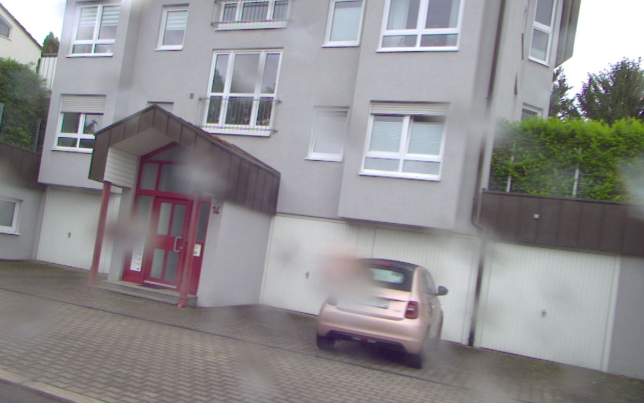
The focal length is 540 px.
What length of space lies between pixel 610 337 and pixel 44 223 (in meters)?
15.8

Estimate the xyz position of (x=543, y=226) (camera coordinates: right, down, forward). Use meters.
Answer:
(4.56, 0.51, 11.39)

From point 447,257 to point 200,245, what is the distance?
218 inches

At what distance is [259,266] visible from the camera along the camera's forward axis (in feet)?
44.4

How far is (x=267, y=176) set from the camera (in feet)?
43.5

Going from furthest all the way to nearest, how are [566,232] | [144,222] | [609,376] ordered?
1. [144,222]
2. [566,232]
3. [609,376]

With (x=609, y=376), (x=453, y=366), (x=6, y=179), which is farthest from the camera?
(x=6, y=179)

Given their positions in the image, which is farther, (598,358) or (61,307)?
(598,358)

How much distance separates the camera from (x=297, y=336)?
27.3 feet

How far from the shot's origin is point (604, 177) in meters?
11.8

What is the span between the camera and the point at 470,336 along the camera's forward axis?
1167 cm

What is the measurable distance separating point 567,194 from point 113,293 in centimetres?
1004

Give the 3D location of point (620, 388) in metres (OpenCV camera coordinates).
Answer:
(4.87, 2.96, 8.84)

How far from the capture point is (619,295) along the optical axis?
35.5ft

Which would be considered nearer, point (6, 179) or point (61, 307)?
point (61, 307)

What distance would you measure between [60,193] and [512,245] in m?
13.3

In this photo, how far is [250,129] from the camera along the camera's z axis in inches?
567

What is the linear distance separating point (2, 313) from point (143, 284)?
15.0 ft

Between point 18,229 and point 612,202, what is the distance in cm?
1583

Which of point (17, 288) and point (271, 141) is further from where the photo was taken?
point (271, 141)

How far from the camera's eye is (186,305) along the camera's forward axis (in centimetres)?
1088

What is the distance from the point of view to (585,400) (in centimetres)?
742

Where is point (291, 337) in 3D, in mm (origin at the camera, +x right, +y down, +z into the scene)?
(-500, 2086, 8384)
